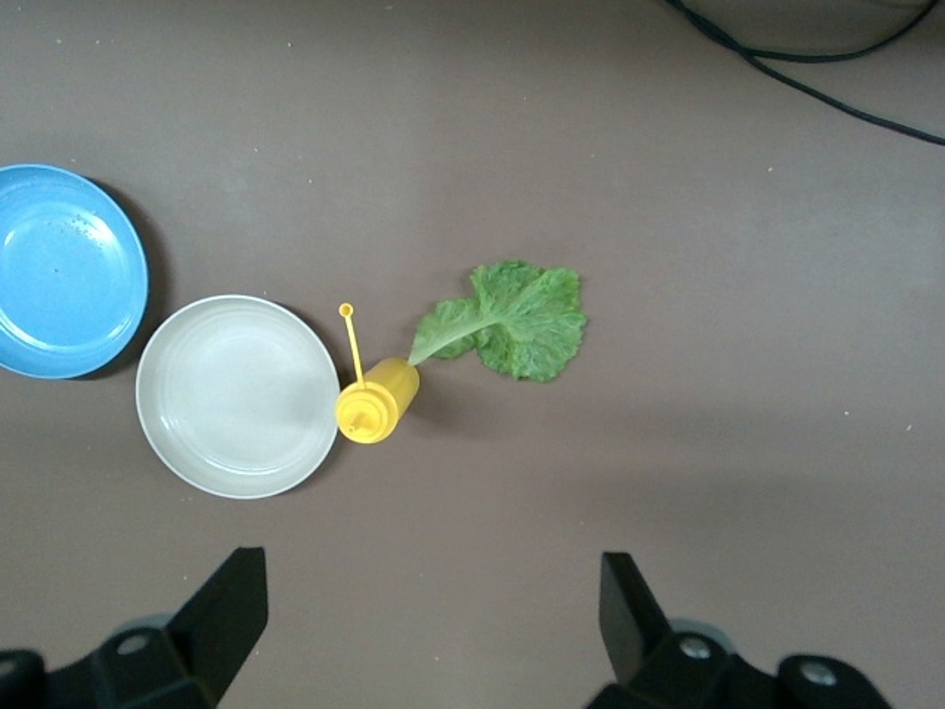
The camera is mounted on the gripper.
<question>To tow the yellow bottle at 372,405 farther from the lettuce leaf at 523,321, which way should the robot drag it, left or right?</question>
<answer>left</answer>
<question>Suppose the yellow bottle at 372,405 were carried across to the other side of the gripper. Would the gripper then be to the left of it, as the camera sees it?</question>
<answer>yes</answer>
